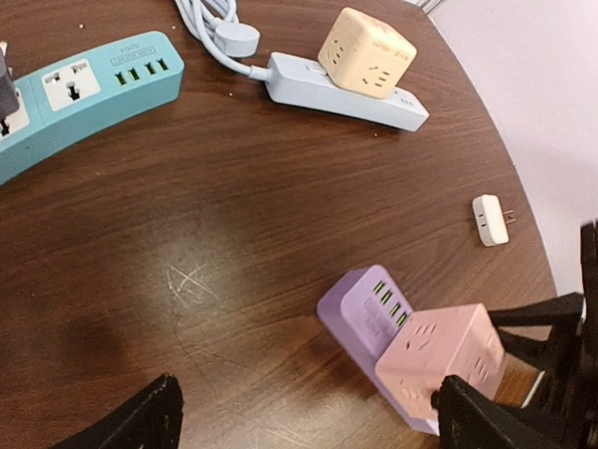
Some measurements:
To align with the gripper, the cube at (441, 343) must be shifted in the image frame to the left.
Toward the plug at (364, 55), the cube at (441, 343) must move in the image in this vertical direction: up.
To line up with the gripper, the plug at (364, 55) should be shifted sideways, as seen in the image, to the left.
